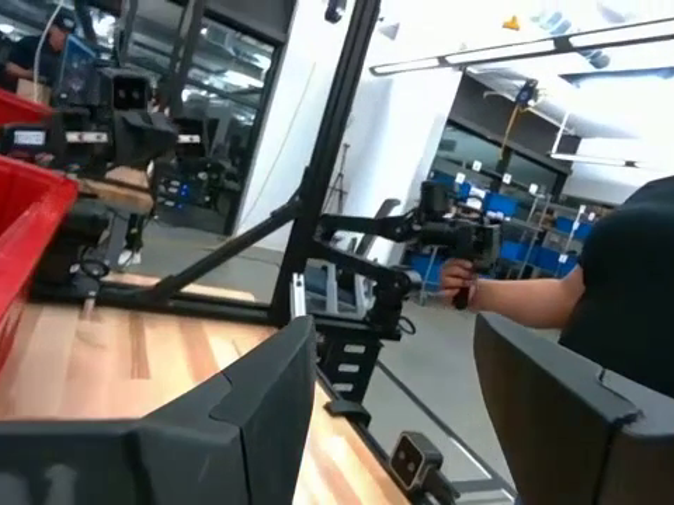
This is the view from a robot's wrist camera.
In this picture, how far from the camera is the spot at [437, 389]? (Unit: m) Digits only.
Answer:
3.41
How far into the scene is the spot at [516, 170], counting from the camera? (Unit: m) Digits only.
Answer:
5.87
the depth at the spot at [372, 441]? (Unit: m) Digits only.
Answer:
0.56
The spot at [24, 110] or the spot at [49, 302], which one's closer?
Answer:
spot at [49, 302]
